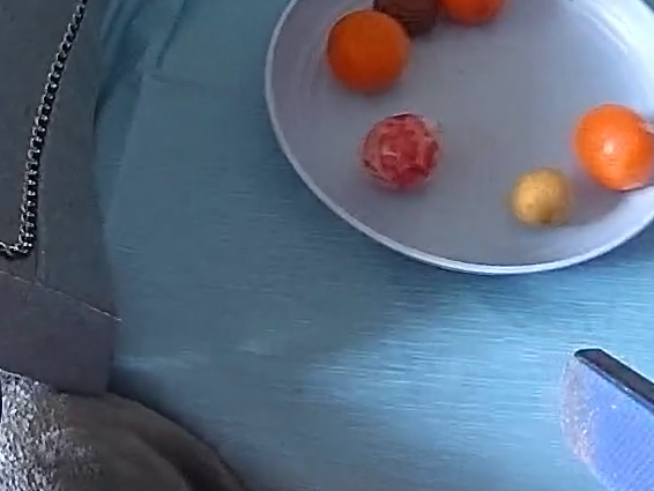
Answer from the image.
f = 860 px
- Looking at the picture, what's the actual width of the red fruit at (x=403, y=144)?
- roughly 33mm
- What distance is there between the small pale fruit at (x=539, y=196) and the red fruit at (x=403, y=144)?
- roughly 61mm
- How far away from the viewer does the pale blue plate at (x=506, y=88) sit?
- roughly 401mm
